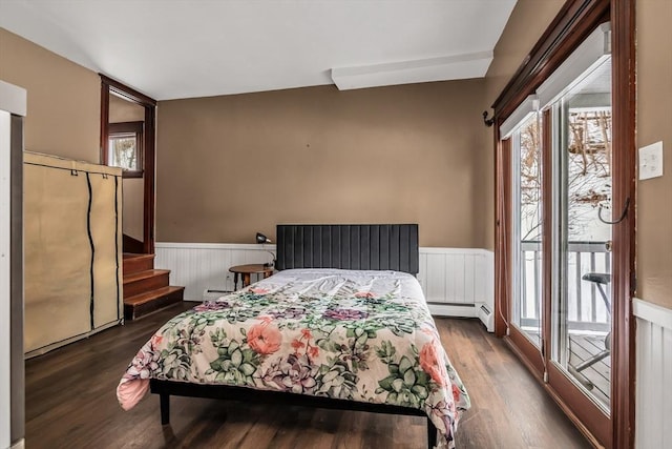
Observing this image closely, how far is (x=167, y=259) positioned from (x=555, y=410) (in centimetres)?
444

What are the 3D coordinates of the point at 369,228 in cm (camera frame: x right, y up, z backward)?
(37, -5, -378)

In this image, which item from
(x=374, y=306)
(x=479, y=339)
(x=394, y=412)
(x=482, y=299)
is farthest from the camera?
(x=482, y=299)

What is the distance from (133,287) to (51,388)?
1.83 metres

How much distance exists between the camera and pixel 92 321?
3250 mm

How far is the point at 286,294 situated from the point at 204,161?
2745 millimetres

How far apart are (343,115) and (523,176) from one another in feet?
6.87

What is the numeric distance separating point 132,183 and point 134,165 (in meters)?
0.26

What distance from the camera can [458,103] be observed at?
149 inches

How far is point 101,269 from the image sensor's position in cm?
338

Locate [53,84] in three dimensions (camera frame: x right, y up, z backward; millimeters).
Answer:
(-2709, 1337, -3248)

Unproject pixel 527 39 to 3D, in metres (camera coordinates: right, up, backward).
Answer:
(1.33, 1.28, -2.35)

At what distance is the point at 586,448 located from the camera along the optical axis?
5.29 ft

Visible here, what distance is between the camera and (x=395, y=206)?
154 inches

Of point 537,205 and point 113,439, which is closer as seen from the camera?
point 113,439

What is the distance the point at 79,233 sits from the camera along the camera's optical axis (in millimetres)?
3154

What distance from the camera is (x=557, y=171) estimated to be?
2.12 meters

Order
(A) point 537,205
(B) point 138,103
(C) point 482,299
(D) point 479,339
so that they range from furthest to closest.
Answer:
(B) point 138,103 → (C) point 482,299 → (D) point 479,339 → (A) point 537,205

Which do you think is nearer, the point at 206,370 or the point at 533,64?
the point at 206,370

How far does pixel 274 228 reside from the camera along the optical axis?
13.9 feet

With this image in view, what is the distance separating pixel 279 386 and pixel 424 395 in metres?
0.69

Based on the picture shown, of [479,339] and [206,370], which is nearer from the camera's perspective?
[206,370]

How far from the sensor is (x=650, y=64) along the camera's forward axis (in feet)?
3.89
